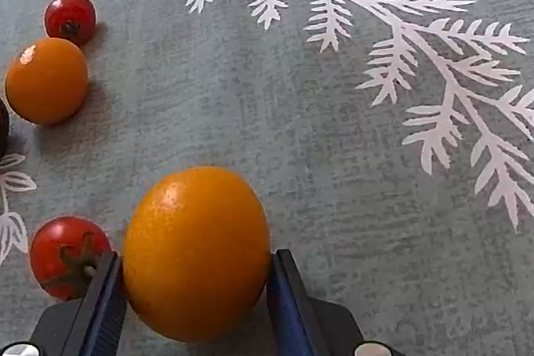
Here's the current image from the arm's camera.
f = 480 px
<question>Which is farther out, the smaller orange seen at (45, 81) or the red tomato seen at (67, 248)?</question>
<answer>The smaller orange</answer>
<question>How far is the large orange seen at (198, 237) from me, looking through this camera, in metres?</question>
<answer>About 0.105 m</answer>
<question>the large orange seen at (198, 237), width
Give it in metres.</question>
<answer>About 0.035 m</answer>
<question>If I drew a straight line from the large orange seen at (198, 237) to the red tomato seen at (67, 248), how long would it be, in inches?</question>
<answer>About 2.2 in</answer>
